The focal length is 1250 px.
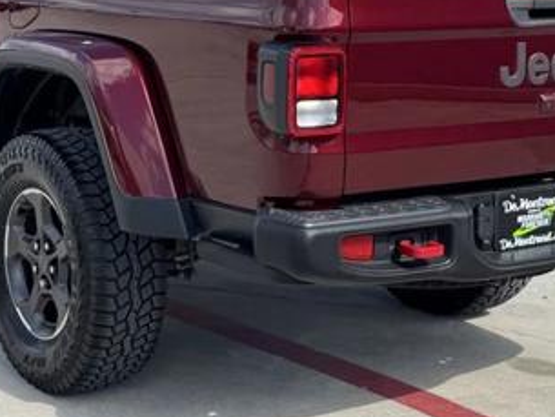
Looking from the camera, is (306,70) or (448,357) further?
(448,357)

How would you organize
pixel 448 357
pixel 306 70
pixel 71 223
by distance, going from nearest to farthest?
1. pixel 306 70
2. pixel 71 223
3. pixel 448 357

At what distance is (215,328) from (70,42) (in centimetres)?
147

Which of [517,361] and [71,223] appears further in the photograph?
[517,361]

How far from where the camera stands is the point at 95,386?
3954 mm

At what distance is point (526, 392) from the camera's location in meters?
4.30

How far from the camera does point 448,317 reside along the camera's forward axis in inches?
198

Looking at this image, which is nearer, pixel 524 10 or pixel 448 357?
pixel 524 10

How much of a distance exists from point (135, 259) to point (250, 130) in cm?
71

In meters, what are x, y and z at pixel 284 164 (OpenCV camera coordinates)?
(0.02, -0.11, 3.24)

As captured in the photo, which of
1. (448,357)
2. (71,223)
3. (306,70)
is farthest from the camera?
(448,357)

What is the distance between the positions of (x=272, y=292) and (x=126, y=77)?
1925 mm

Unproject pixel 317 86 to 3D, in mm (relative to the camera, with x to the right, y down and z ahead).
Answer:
(102, -311, 3183)

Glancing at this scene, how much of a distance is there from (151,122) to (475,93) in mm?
919

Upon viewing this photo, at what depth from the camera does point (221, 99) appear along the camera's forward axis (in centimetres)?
336

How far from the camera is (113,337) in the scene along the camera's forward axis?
3800 mm

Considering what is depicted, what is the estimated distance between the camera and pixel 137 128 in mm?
3578

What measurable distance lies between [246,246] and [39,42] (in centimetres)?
104

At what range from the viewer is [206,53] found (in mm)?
3380

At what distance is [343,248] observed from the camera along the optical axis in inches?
128

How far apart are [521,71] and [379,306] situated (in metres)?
1.80

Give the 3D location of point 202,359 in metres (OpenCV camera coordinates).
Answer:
(-0.27, 0.54, 4.49)

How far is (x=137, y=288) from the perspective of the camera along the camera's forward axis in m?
3.80
